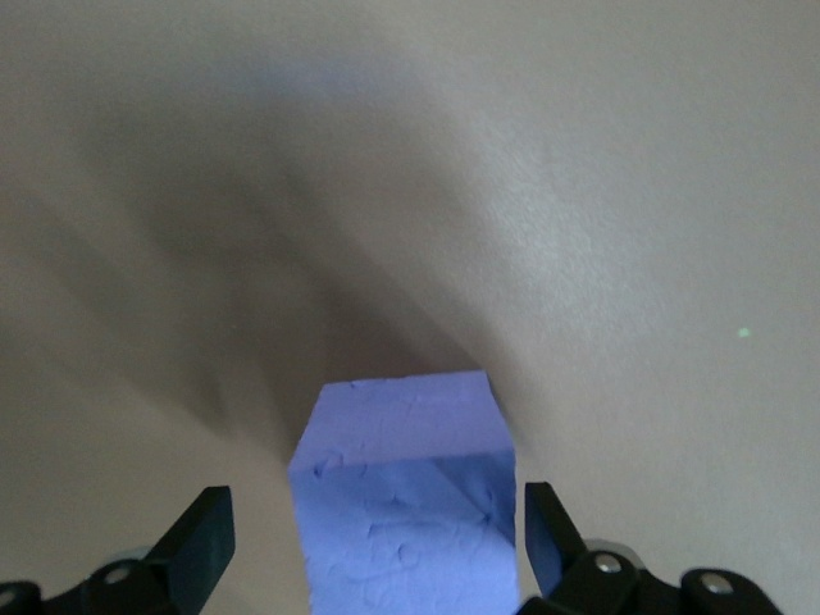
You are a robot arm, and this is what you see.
What is the purple block's position relative to the fingertips, in the tool frame? Roughly is fine. Write numbers in words.
right by one centimetre; up by two centimetres; back by three centimetres

